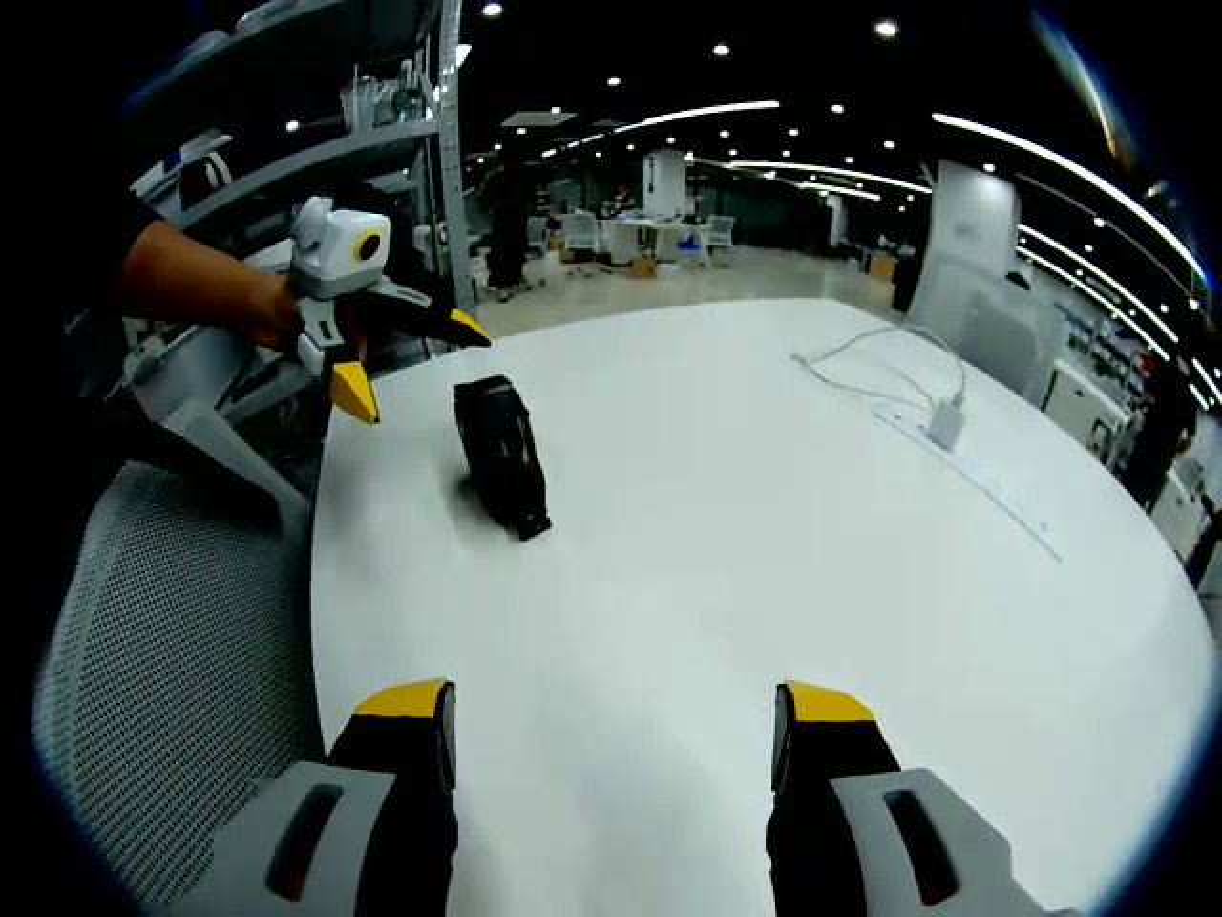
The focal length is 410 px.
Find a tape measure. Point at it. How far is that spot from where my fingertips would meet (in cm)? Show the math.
Where the fingertips would meet: pixel (625, 673), depth ≈ 12.5 cm
Tape measure: pixel (501, 451), depth ≈ 25.2 cm
Forward = object depth − fingertip depth = 25.2 − 12.5 = 12.7 cm
Right of the fingertips ≈ -7.6 cm
Down from the fingertips ≈ -8.5 cm
Total distance = √(forward² + right² + down²) = √(12.7² + (-7.6)² + (-8.5)²) = 17.1 cm
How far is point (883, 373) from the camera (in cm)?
49.1
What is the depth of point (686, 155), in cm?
404.4
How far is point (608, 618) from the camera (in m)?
0.216
